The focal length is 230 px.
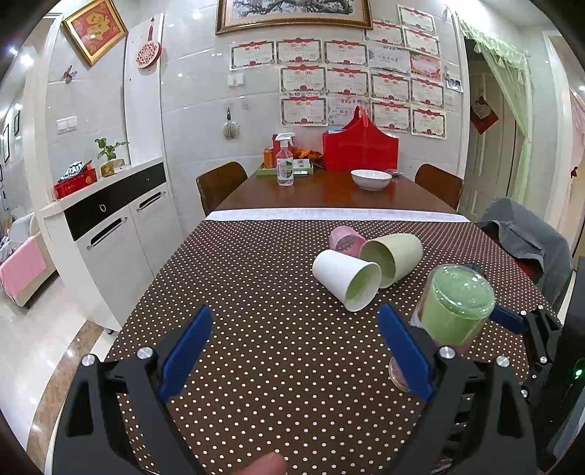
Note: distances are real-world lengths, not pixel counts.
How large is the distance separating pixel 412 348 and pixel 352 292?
0.250 metres

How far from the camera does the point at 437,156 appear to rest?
1230 mm

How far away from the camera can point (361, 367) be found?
227mm

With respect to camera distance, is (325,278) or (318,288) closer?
(325,278)

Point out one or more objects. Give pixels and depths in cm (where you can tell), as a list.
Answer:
- bowl (371, 179): 78.7 cm
- white cup (347, 280): 27.8 cm
- grey jacket (527, 238)
- pale green cup (393, 252): 30.6 cm
- pink cup (346, 239): 36.9 cm

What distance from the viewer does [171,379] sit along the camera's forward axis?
0.064m

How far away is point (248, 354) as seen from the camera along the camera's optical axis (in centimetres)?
24.9

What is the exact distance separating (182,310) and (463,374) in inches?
13.82

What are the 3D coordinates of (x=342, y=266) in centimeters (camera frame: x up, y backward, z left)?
(-2.9, -30.1, -6.6)

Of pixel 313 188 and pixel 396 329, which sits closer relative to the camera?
pixel 396 329

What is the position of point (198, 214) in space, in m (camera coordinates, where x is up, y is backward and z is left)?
(0.225, -1.547, 0.706)

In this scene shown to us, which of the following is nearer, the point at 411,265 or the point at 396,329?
the point at 396,329

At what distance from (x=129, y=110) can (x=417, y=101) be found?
78.93 inches

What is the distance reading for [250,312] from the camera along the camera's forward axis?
1.025 ft

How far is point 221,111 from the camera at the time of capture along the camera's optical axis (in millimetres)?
1184

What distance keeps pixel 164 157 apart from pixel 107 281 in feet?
3.102

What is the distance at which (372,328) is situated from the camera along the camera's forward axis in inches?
10.95

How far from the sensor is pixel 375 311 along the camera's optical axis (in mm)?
304
